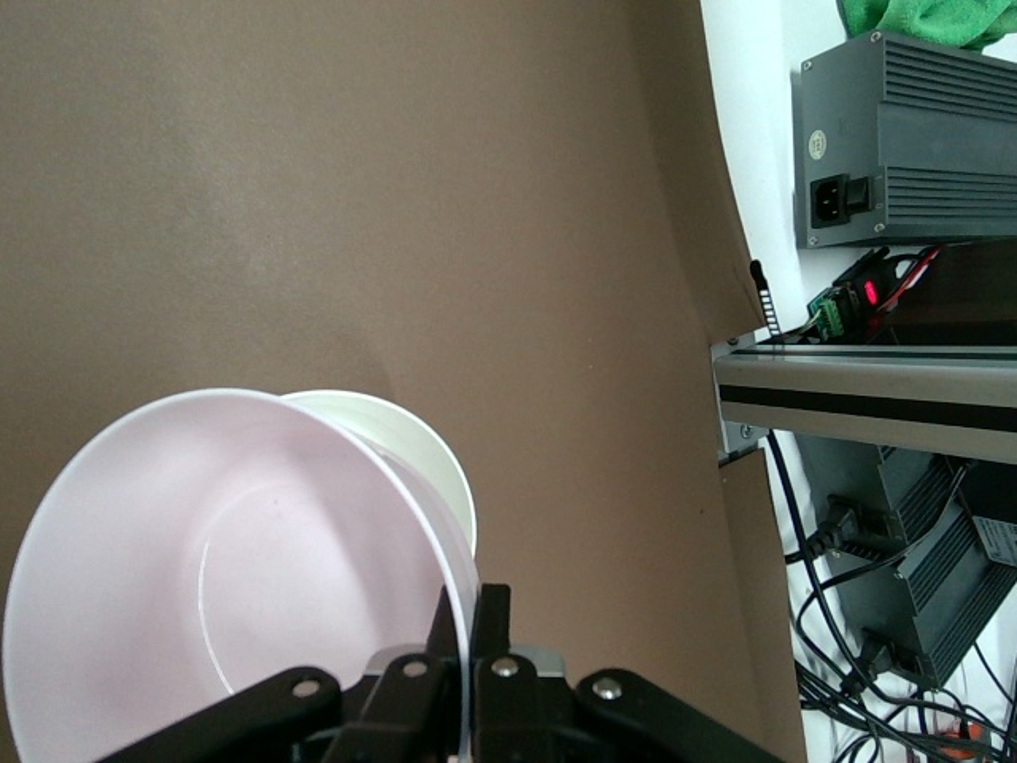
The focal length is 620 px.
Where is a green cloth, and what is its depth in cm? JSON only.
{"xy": [955, 32], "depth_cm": 40.2}
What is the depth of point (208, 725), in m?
0.098
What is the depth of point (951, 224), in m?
0.401
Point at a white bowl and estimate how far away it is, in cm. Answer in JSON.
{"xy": [224, 544], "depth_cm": 19.0}
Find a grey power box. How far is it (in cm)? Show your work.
Position in the image: (906, 131)
Edges: (906, 37), (906, 242)
Apparent size = 242 - 37 = 205 px
True size ≈ 11.8 cm
Depth = focal length · true size / apparent size = 620 · 11.8 / 205 = 35.7 cm
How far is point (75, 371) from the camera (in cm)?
22.2
